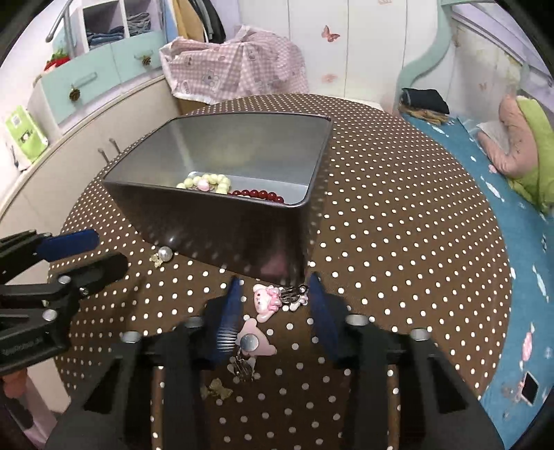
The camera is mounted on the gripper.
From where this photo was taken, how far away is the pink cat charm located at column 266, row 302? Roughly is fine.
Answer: Close to 5 inches.
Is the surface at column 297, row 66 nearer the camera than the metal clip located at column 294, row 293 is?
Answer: No
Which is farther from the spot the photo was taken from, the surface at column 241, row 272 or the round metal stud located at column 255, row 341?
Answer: The surface at column 241, row 272 is the farther one.
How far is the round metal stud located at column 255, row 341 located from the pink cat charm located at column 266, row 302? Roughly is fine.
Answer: I'd say 1 inch.
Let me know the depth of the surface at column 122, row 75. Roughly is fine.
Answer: 24 inches or so.
